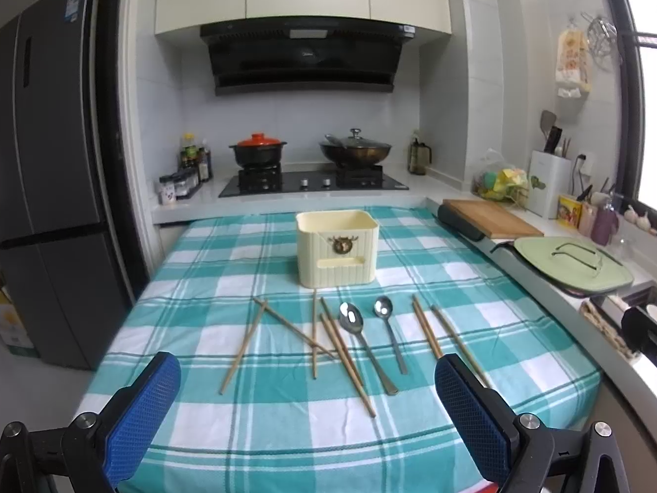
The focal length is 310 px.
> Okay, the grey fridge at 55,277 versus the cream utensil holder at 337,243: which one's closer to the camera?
The cream utensil holder
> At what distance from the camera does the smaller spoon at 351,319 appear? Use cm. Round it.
51 cm
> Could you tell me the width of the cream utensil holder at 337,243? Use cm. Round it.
16 cm
